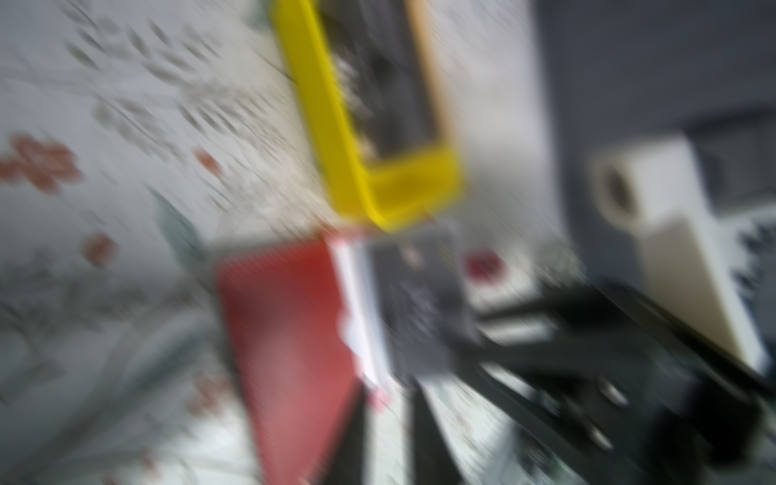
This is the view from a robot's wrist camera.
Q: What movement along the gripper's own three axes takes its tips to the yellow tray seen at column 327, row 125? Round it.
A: Left by 3cm, up by 8cm, forward by 9cm.
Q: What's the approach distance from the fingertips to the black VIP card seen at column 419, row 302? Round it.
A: 7cm.
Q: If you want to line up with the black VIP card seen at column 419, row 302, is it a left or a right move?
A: Right.
